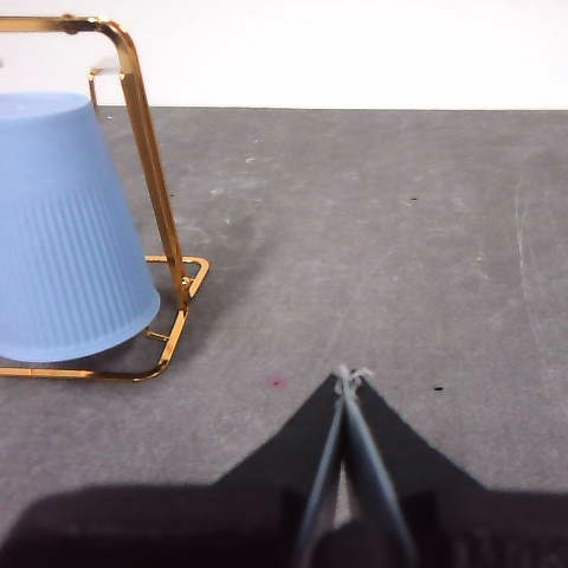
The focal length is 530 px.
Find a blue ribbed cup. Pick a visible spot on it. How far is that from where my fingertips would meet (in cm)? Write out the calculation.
Where the fingertips would meet: pixel (349, 385), depth: about 13.4 cm
Blue ribbed cup: pixel (65, 290), depth: about 24.0 cm
Ahead = object depth - fingertip depth = 24.0 - 13.4 = 10.6 cm
Right of the fingertips: about -12.7 cm
Down from the fingertips: about -2.2 cm
Distance = sqrt(ahead^2 + right^2 + down^2) = sqrt(10.6^2 + (-12.7)^2 + (-2.2)^2) = 16.7 cm
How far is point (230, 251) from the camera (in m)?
0.41
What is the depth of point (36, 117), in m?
0.21
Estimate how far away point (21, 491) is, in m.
0.24
